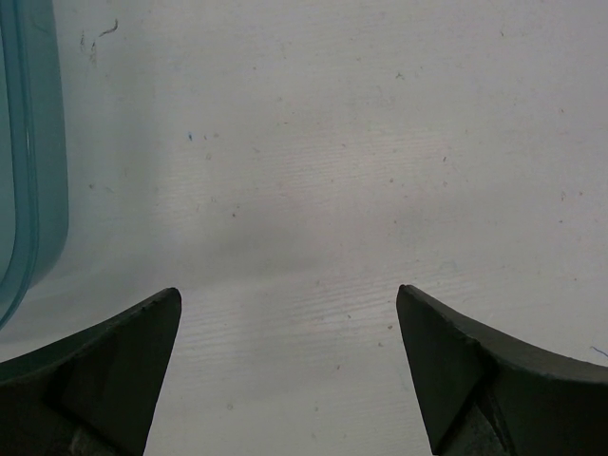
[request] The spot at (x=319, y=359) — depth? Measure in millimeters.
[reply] It's 279 mm away.
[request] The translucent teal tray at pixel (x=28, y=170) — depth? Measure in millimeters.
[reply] It's 177 mm away.
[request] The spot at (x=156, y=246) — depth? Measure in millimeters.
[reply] It's 265 mm away.
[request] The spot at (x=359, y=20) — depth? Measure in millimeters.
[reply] It's 268 mm away.
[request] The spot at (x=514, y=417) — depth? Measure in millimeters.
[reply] It's 69 mm away.
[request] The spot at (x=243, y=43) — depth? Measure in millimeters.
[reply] It's 262 mm away.
